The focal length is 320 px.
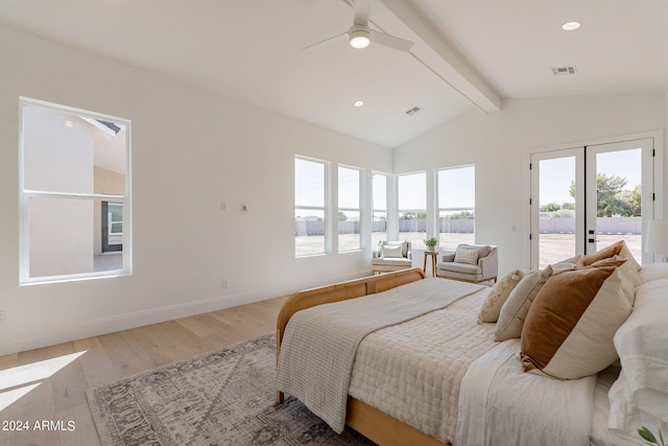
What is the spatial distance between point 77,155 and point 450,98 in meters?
5.23

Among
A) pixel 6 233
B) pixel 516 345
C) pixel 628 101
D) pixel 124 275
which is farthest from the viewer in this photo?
pixel 628 101

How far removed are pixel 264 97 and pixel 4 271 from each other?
3346 mm

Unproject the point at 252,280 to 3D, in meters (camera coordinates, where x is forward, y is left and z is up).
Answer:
(4.57, 1.19, -0.83)

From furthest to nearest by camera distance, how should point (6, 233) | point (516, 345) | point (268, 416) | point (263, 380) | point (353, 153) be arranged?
point (353, 153) > point (6, 233) > point (263, 380) > point (268, 416) > point (516, 345)

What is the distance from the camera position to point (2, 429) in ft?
5.96

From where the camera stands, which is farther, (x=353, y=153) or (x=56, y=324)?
(x=353, y=153)

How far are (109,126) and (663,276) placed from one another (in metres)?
4.79

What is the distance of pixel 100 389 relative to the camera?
224cm

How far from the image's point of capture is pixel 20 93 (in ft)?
9.38

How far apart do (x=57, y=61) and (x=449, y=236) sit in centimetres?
621

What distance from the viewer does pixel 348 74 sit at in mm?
4145

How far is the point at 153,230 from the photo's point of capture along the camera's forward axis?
3.64 meters

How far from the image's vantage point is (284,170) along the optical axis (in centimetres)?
500

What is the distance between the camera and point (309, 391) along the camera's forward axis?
5.76 feet

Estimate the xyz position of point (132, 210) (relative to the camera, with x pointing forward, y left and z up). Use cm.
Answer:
(348, 223, 14)

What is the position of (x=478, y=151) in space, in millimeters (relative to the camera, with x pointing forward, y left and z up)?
(5734, -2627, 1290)

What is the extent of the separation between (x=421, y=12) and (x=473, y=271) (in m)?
3.46

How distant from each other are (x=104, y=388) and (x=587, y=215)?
6009 millimetres

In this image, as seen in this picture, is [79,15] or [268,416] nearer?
[268,416]

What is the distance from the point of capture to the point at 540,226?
16.8 feet

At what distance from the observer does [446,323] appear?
6.12 feet

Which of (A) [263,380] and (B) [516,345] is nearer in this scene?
(B) [516,345]
